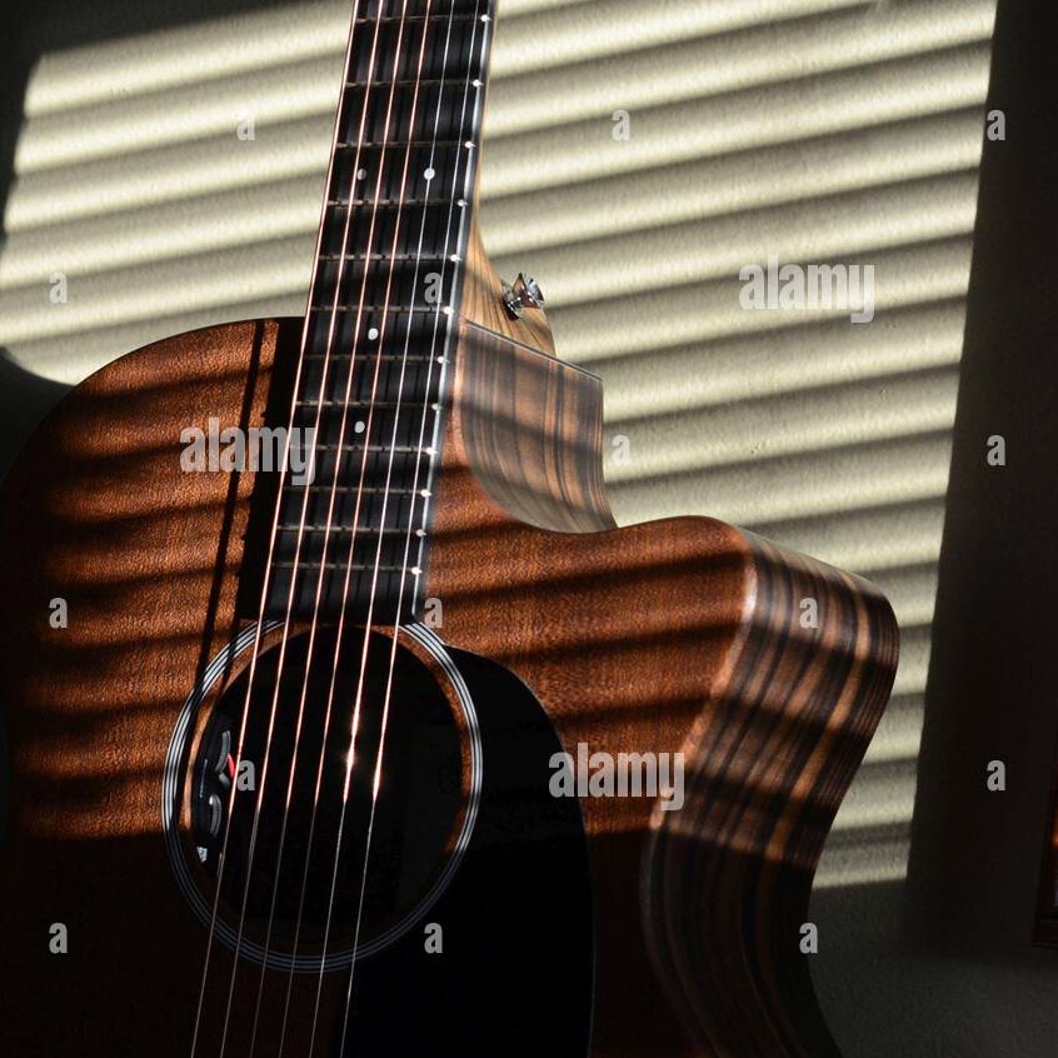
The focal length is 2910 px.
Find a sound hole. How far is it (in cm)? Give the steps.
Pixel: (327, 798)
Edges: (282, 964), (372, 630)
Size in pixels = √((372 − 282)² + (964 − 630)²) = 346 px
Actual size ≈ 11.5 cm
Depth = focal length × actual size ÷ size in pixels = 2910 × 11.5 ÷ 346 = 96.7 cm
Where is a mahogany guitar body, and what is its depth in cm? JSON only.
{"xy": [534, 921], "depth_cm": 93.3}
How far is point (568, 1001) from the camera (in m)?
0.923
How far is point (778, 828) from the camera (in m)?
0.980
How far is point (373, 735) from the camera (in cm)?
97.1
